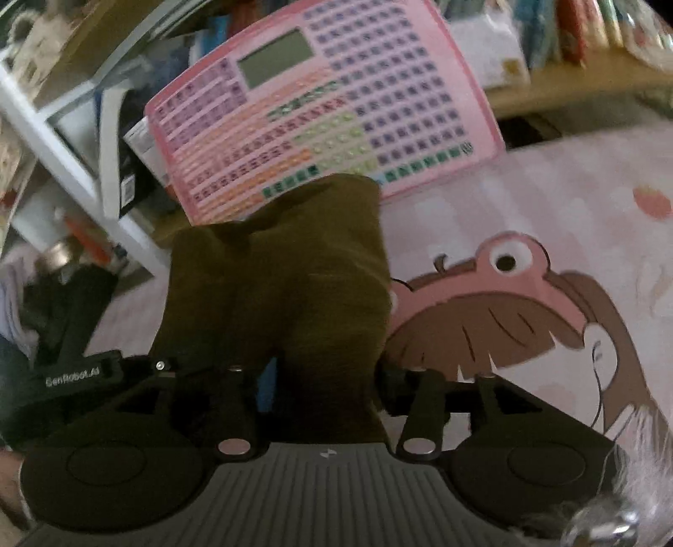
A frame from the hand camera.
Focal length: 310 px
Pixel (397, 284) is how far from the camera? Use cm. 21 cm from the camera.
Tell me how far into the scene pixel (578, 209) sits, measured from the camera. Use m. Somewhere near 0.16 m.
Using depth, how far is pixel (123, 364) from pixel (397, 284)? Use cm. approx 18 cm
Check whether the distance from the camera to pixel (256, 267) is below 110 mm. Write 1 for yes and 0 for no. 0
